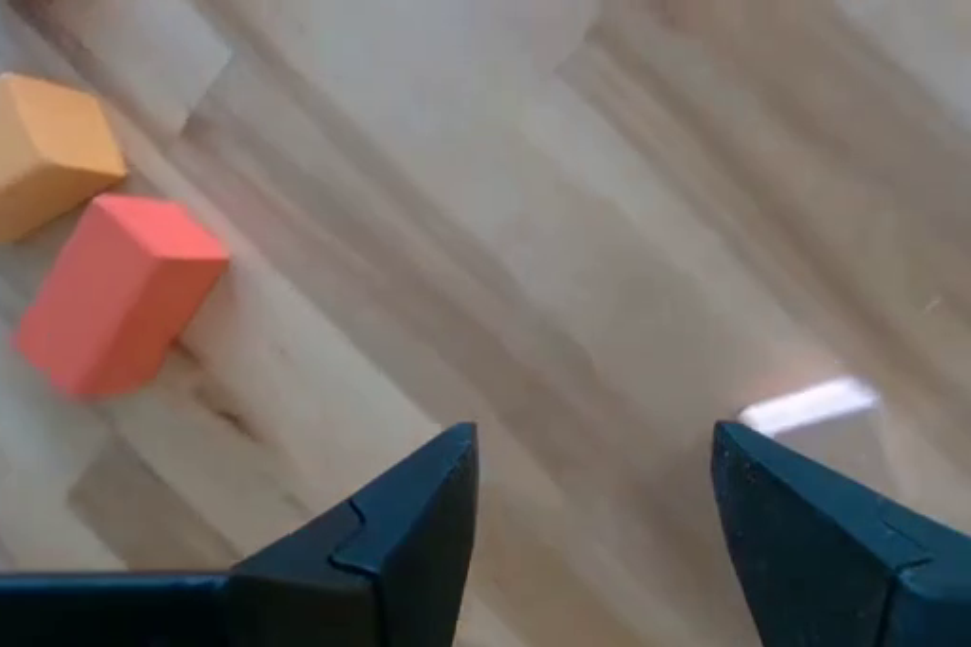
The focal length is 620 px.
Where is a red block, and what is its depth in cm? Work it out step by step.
Position in the image: (114, 294)
Endpoints: (57, 387), (178, 205)
Apparent size = √((178 - 57)² + (387 - 205)²) = 219 px
True size ≈ 6.8 cm
Distance from the camera = focal length · true size / apparent size = 620 · 6.8 / 219 = 19.3 cm
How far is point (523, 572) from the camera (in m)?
0.196
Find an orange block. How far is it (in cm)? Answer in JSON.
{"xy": [12, 156], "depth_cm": 18.5}
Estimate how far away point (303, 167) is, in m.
0.196
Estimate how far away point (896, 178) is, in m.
0.161
